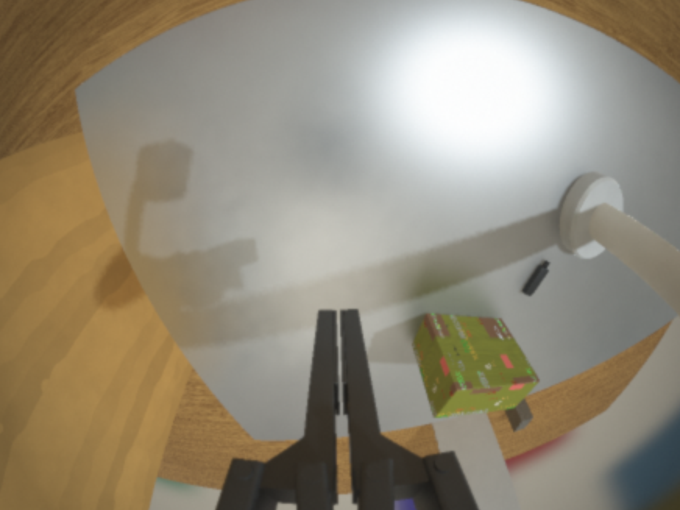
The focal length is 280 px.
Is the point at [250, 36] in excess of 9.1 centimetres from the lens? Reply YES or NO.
YES
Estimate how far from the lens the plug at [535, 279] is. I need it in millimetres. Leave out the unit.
230
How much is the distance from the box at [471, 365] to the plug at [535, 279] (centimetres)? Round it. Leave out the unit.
12
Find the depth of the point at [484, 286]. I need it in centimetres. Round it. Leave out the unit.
24
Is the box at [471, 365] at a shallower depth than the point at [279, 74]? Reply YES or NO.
NO
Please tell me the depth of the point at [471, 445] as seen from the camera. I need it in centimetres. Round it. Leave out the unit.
154
